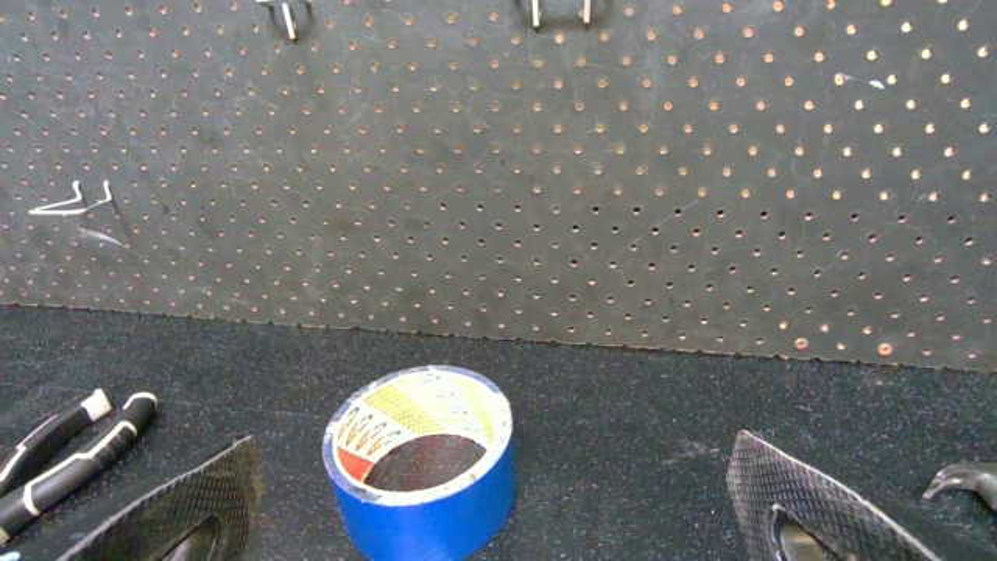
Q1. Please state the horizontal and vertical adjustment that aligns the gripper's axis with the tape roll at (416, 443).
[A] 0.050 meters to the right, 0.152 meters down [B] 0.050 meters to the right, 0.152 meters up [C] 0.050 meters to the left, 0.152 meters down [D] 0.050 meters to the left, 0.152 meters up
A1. C

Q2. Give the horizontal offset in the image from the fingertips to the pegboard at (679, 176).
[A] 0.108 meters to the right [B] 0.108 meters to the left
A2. A

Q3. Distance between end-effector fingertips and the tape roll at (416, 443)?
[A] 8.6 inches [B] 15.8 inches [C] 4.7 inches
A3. A

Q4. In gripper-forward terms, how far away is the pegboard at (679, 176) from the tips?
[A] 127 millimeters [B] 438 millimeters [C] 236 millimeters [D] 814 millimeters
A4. C

